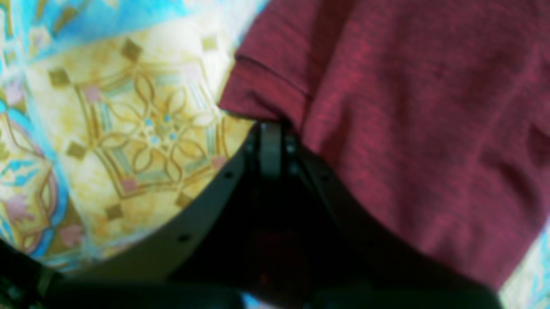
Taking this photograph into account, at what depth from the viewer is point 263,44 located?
110mm

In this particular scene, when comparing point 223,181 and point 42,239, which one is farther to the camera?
point 42,239

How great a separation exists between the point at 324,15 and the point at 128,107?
0.10 metres

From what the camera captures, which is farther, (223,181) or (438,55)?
(438,55)

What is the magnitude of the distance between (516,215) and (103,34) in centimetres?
23.5

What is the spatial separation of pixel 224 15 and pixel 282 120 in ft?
0.17

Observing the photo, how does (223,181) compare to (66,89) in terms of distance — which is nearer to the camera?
(223,181)

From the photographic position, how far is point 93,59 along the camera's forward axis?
101mm

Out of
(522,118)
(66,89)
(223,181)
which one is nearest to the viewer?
(223,181)

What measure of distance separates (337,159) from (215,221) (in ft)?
0.23

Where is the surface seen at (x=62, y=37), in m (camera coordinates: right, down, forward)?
(-0.090, -0.050, 0.099)

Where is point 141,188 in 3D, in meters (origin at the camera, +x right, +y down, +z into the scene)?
(-0.064, 0.016, 0.112)

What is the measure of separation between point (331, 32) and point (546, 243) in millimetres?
231

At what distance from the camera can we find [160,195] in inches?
4.49

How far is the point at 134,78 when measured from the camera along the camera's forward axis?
10.4 cm

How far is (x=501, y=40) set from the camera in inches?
4.90

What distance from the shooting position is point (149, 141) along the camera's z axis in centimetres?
10.9

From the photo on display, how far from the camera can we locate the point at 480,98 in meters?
0.12

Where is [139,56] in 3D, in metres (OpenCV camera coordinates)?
(-0.060, -0.043, 0.103)

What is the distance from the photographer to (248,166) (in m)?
0.09

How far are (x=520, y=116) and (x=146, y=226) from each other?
20.2 cm

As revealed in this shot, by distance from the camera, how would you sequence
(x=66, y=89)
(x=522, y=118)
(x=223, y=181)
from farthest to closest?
(x=522, y=118)
(x=66, y=89)
(x=223, y=181)

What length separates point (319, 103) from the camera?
0.364 ft
